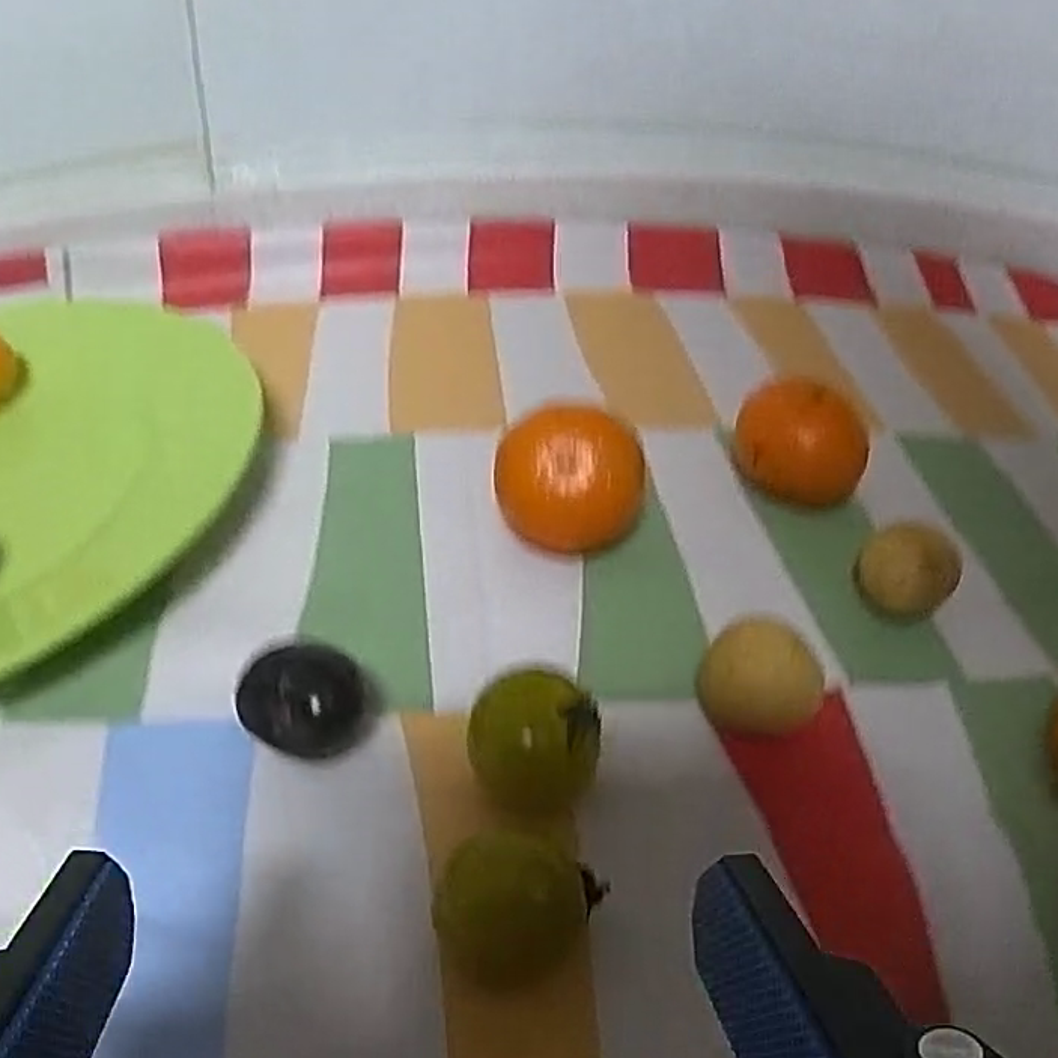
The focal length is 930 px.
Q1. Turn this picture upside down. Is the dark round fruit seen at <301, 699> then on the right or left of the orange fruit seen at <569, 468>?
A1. right

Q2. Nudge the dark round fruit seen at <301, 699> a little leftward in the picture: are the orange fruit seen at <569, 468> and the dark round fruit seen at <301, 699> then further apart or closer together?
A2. further apart

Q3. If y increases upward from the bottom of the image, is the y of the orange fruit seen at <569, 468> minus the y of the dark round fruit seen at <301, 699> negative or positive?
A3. positive

